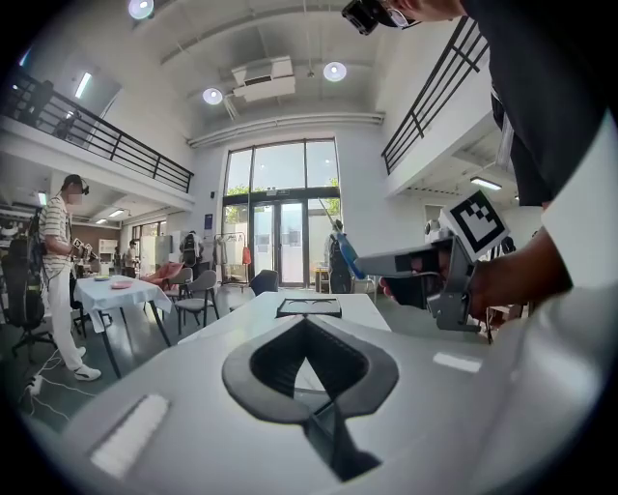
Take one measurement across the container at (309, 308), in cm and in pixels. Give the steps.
Real size: about 25.5 cm
Opposite edges: (278, 307), (341, 307)
Size in the image = 341 - 278 = 63 px
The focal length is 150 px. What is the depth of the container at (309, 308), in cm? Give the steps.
Distance from the camera = focal length * real size / size in the image = 150 * 25.5 / 63 = 60.7 cm
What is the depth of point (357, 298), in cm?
85.4
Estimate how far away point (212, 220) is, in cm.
389.3
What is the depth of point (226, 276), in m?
4.148
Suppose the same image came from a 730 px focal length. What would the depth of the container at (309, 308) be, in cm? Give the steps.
Distance from the camera = focal length * real size / size in the image = 730 * 25.5 / 63 = 295.5 cm
